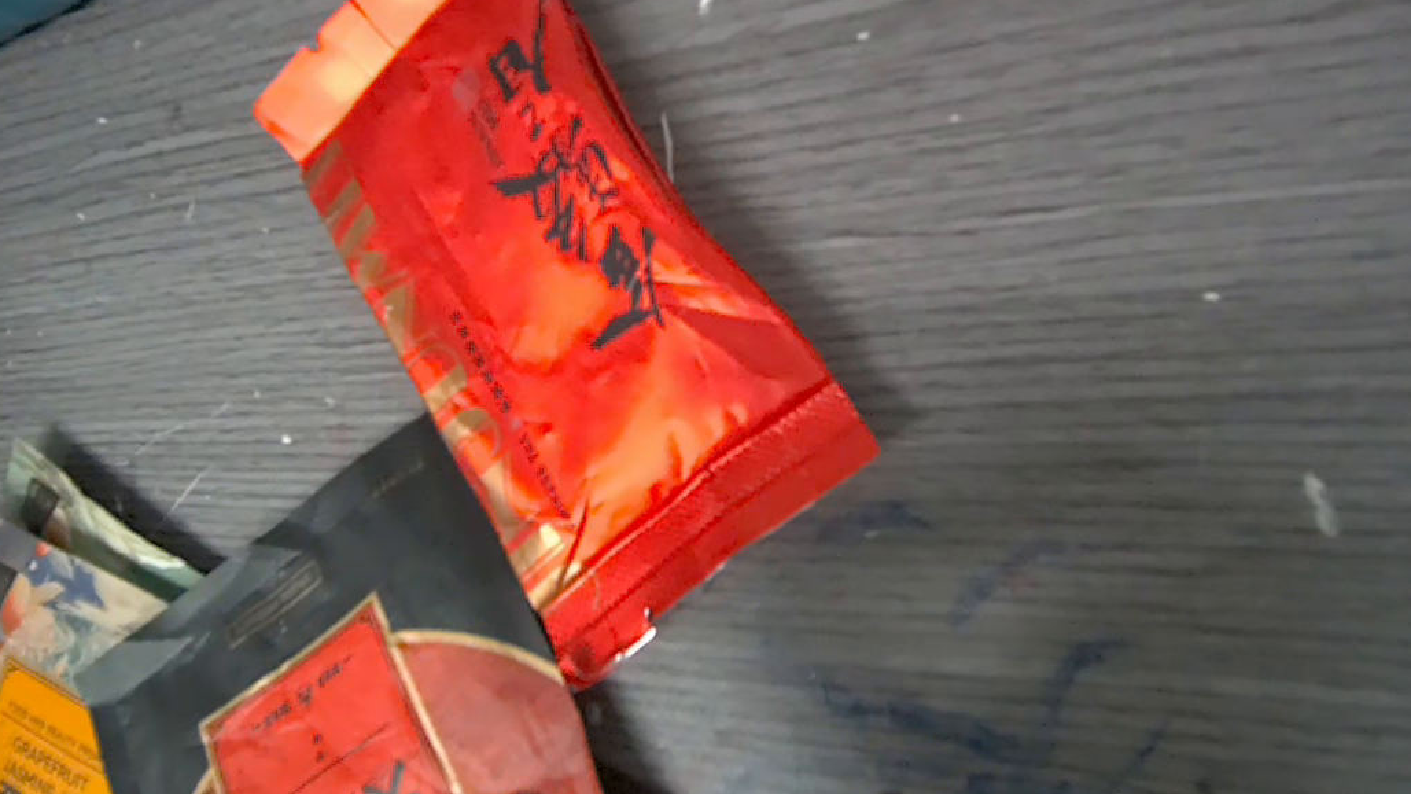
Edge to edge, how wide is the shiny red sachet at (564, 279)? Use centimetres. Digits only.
4.6
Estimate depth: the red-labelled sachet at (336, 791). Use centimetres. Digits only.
13.1
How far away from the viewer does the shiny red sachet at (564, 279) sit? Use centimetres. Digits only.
12.7
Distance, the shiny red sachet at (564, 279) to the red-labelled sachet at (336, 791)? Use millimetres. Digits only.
75
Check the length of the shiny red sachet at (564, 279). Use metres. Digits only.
0.098
